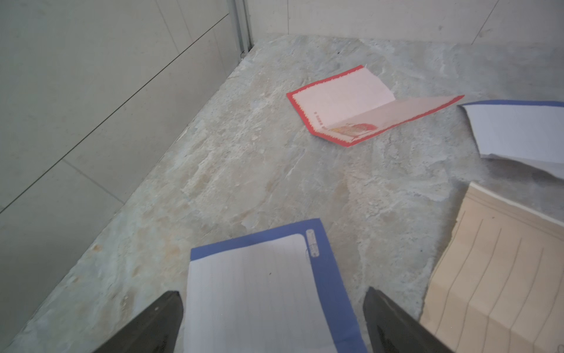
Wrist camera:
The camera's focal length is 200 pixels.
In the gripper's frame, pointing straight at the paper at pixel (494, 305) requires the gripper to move down.
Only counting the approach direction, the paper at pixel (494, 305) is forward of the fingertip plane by 0.9 inches.
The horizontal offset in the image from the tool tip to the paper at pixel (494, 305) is 5.9 inches to the right.
